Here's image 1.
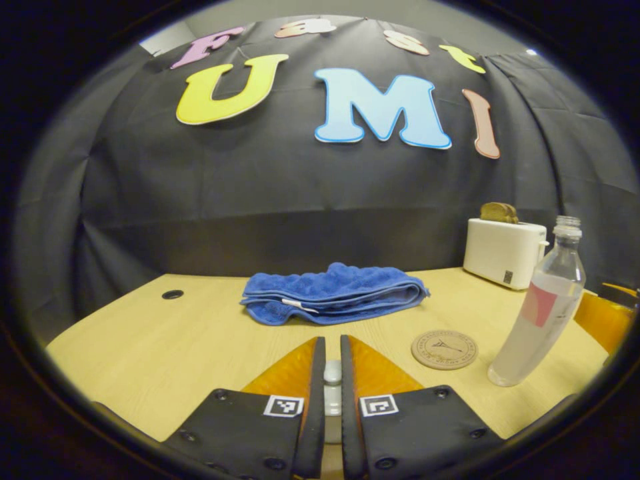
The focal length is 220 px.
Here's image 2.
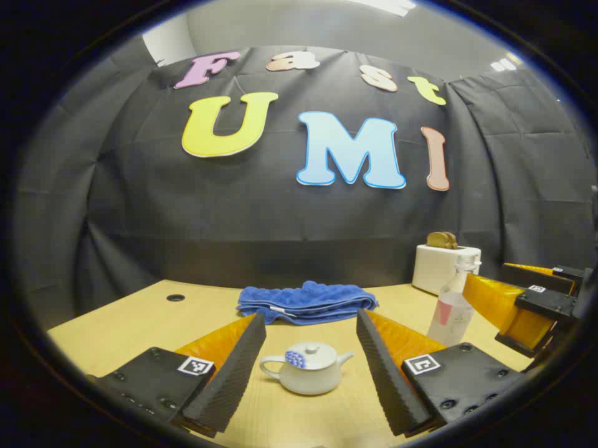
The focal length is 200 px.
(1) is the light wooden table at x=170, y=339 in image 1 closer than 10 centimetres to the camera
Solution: no
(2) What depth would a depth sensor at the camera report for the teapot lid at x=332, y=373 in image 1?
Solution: 8.9 centimetres
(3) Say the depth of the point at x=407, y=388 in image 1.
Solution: 6.9 centimetres
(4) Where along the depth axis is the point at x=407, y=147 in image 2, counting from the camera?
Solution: 61.1 centimetres
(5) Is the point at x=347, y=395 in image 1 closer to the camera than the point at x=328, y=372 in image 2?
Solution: yes
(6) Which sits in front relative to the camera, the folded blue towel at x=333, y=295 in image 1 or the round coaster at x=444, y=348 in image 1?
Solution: the round coaster
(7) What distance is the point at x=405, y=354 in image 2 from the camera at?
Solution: 6.9 centimetres
